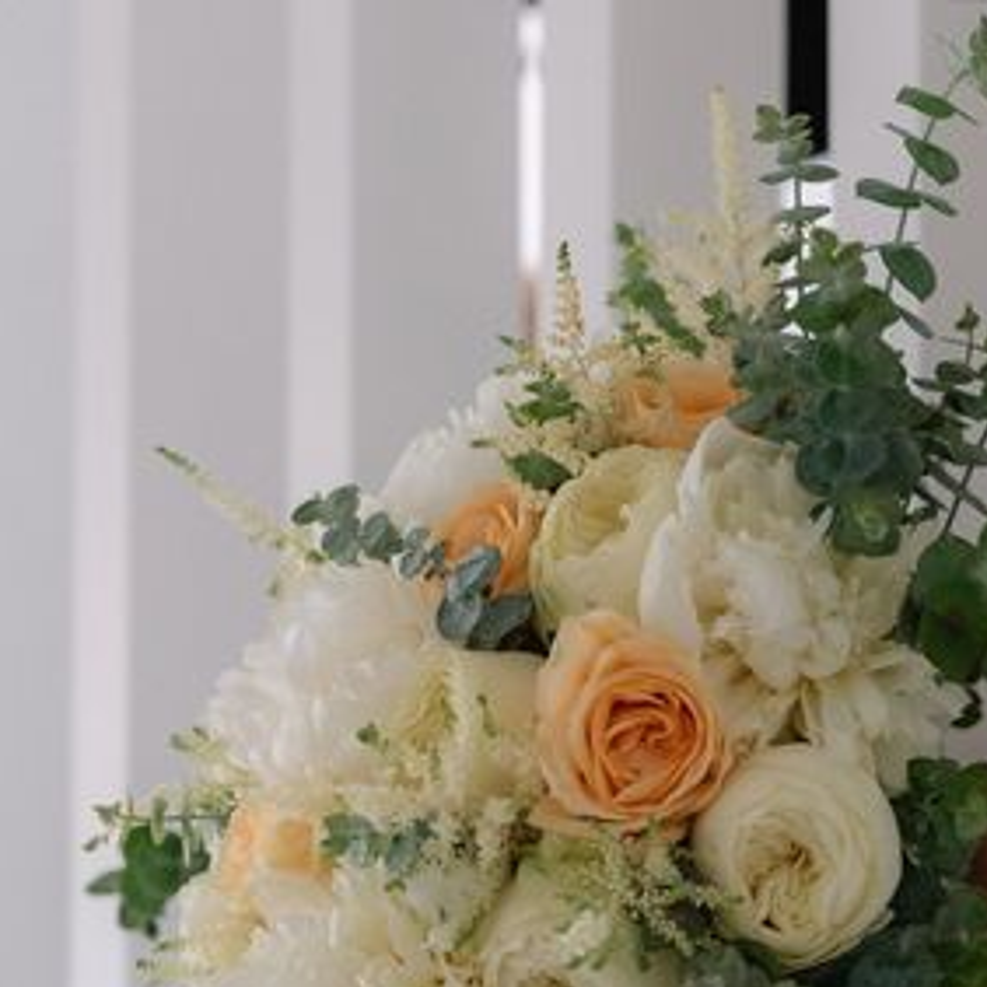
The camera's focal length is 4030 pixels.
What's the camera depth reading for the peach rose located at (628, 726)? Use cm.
110.9 cm.

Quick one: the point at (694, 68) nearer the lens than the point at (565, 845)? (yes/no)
No.

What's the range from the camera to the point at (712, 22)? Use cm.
143.0 cm.

